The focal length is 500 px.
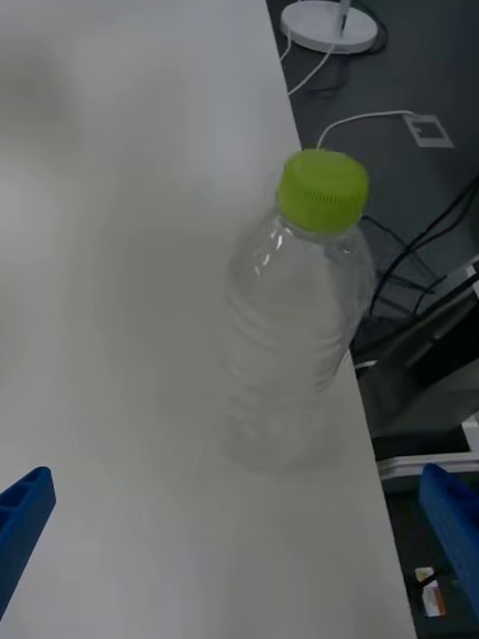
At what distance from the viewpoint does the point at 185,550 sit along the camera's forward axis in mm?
284

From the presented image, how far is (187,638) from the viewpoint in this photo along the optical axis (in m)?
0.26

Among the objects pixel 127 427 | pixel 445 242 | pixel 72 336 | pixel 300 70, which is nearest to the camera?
pixel 127 427

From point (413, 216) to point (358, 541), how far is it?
1484 millimetres

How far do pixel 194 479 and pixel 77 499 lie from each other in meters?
0.07

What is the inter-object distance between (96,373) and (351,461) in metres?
0.18

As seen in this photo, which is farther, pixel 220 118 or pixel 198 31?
pixel 198 31

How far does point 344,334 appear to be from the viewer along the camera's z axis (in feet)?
0.71

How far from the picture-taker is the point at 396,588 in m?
0.28

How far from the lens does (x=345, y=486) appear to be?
0.32 metres

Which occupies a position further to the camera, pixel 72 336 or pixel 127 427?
pixel 72 336

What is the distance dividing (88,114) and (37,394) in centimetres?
34.2

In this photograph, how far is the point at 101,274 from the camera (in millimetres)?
408

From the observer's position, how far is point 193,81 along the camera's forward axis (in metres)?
0.60

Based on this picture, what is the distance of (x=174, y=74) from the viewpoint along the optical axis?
24.05 inches

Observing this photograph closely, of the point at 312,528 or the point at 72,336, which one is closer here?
the point at 312,528

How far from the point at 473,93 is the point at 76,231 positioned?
219.1 cm

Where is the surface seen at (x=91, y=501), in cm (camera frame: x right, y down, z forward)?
(-8.9, 10.9, 29.7)

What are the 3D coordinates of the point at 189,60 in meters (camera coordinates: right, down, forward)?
(-0.062, -0.321, 0.633)

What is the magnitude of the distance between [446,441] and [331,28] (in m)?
2.11

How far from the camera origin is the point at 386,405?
74.1 centimetres

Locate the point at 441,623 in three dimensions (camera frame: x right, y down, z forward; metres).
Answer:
(0.311, 0.468, 0.751)

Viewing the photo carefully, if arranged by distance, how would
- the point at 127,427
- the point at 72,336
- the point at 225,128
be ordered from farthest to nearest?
the point at 225,128, the point at 72,336, the point at 127,427
